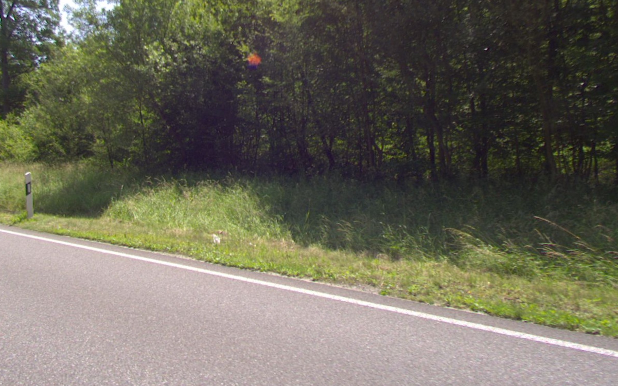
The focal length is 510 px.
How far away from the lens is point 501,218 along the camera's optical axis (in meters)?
9.28

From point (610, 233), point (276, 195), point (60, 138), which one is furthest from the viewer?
point (60, 138)

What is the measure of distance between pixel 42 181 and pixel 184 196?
720 centimetres

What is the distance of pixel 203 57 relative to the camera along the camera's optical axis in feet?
54.8

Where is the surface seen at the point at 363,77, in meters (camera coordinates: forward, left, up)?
(13.41, -1.37, 2.90)

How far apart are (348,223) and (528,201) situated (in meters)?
3.35

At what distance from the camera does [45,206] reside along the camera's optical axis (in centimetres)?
1544

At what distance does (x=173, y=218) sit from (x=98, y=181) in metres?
6.44

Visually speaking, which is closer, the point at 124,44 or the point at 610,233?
the point at 610,233

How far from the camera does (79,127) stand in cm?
2479

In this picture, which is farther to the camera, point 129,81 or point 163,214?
point 129,81

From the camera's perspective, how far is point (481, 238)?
26.8 ft

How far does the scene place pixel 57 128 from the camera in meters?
24.8

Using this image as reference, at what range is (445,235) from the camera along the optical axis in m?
8.49

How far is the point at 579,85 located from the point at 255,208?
7.50m

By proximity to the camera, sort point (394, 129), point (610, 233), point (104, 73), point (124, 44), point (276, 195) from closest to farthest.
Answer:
point (610, 233) → point (276, 195) → point (394, 129) → point (124, 44) → point (104, 73)

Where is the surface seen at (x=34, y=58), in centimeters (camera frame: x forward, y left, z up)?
(5295, 3067, 1449)

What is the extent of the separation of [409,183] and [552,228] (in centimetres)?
392

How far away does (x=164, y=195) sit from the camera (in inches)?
493

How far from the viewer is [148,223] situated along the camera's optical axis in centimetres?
1063

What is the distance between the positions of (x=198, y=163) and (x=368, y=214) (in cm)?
959

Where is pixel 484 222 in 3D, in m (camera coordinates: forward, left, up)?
(9.29, -2.91, -0.45)

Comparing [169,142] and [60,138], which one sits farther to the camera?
[60,138]
